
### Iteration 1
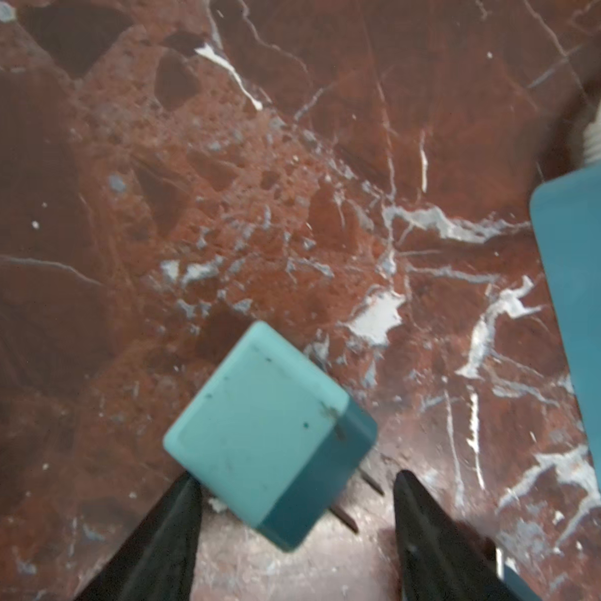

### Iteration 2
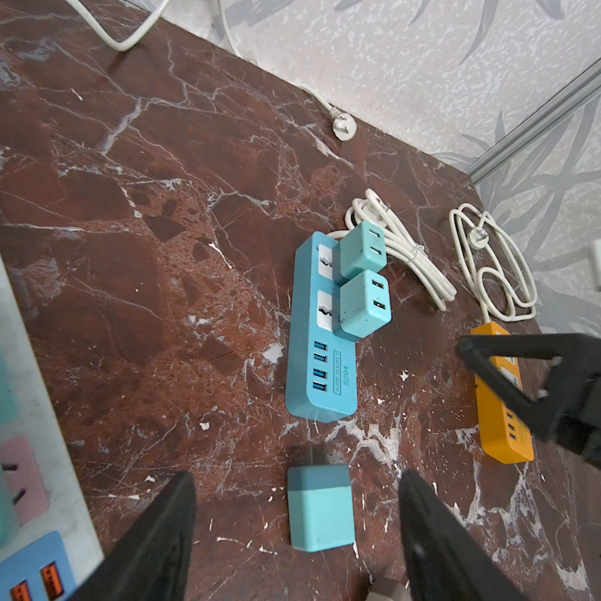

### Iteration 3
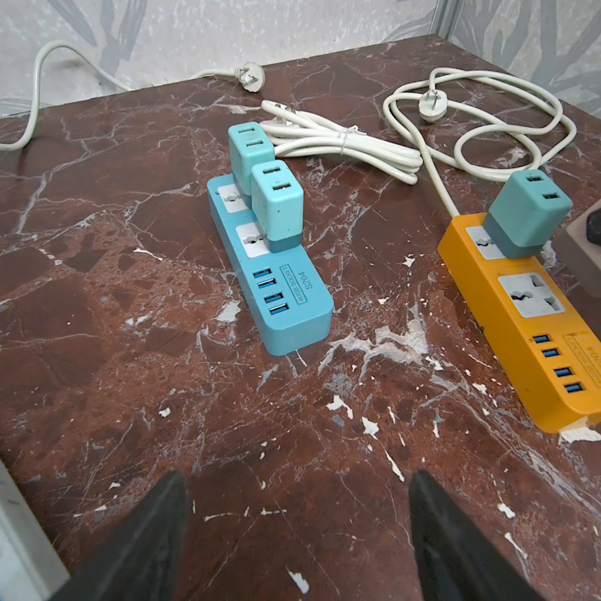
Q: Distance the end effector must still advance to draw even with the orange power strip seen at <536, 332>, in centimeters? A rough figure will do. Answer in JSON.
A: {"estimate_cm": 12}
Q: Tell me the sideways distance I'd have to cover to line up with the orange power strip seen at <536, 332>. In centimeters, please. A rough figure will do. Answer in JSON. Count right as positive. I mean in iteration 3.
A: {"right_cm": 16}
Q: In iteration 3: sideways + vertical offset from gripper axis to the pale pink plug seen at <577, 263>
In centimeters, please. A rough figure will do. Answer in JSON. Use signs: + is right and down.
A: {"right_cm": 16, "down_cm": -2}
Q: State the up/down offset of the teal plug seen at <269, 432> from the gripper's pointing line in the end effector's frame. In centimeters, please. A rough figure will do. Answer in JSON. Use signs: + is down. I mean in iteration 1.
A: {"down_cm": -2}
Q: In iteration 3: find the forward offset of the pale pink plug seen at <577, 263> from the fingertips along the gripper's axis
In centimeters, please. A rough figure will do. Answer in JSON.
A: {"estimate_cm": 12}
